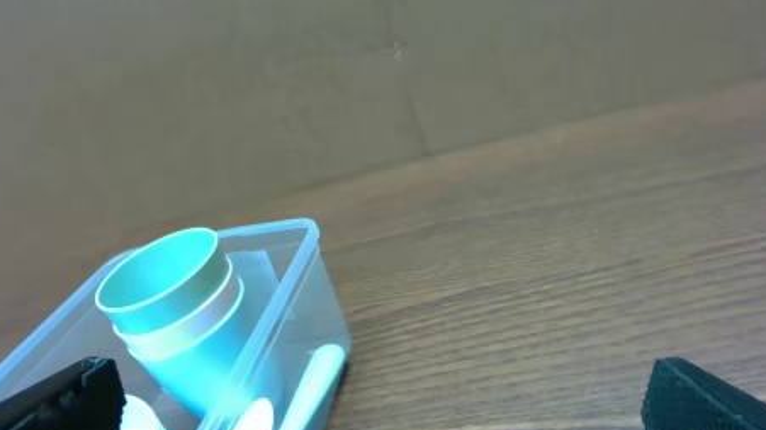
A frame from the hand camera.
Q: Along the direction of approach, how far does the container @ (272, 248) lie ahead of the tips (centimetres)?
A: 25.3 cm
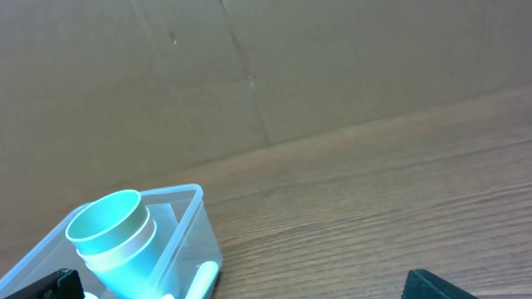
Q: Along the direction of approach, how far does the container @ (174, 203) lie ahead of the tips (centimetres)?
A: 25.3 cm
